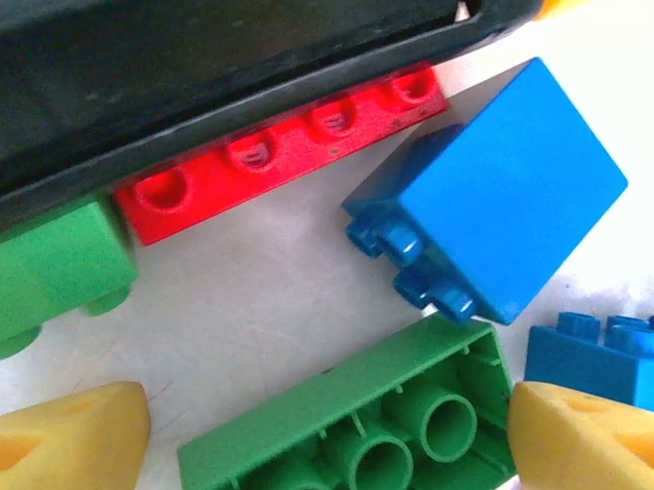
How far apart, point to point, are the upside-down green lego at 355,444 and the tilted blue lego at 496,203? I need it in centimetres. That's roughly 5.2 centimetres.
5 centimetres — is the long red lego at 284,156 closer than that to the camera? No
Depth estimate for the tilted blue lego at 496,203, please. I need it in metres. Looks like 0.081 metres.
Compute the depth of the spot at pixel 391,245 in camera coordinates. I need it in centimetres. 8.1 centimetres, roughly.
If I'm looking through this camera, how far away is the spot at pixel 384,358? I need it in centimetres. Around 9.9 centimetres.
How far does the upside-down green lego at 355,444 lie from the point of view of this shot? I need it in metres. Somewhere near 0.088 metres.
